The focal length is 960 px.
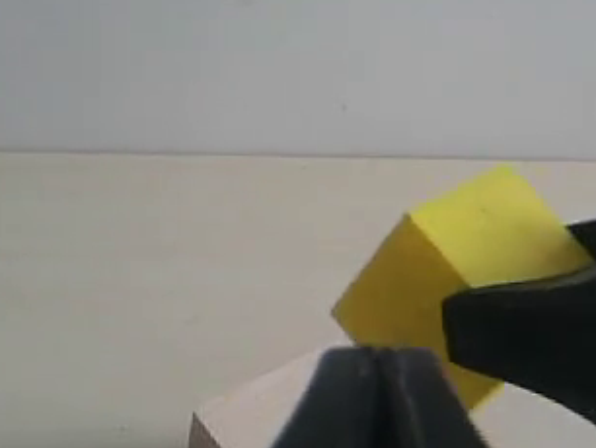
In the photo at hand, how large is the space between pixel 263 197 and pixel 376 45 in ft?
0.429

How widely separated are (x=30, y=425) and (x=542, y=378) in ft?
1.014

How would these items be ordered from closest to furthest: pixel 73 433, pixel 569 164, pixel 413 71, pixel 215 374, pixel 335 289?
pixel 73 433, pixel 215 374, pixel 335 289, pixel 413 71, pixel 569 164

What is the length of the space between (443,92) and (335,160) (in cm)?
9.4

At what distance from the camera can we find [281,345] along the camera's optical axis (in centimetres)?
56.4

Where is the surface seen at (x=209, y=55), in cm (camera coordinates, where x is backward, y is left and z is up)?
(-63.8, 5.9, 11.2)

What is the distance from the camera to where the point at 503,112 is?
71.2 centimetres

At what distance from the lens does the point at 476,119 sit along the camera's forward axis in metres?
0.713

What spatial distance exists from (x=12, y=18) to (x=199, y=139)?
14.9 centimetres

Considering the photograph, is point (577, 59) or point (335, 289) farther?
point (577, 59)

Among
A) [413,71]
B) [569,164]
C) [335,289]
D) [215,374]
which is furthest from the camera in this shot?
[569,164]

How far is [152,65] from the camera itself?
0.635 metres

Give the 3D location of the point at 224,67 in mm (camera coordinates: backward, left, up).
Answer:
(-645, 49, 106)

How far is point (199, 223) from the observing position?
634 millimetres

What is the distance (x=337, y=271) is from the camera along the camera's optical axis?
2.025 ft

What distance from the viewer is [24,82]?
2.062 ft

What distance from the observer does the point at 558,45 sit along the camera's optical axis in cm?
68.0

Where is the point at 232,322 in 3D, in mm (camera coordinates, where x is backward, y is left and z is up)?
(-573, 38, -57)

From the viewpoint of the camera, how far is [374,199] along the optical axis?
0.680m

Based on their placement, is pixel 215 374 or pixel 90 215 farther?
pixel 90 215

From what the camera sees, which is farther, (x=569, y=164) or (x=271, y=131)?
(x=569, y=164)

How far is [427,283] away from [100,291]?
0.311 m
